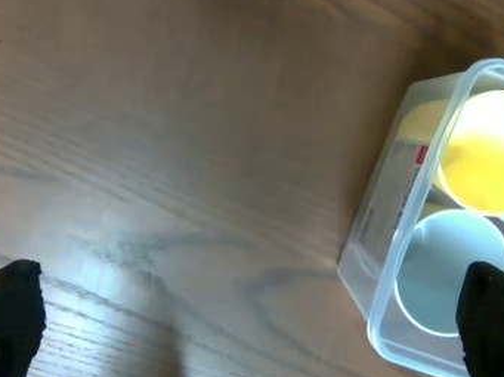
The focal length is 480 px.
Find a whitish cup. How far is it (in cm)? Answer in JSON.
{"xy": [455, 237], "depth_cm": 28.5}
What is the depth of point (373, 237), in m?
0.328
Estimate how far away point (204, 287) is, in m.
0.356
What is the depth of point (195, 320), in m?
0.356
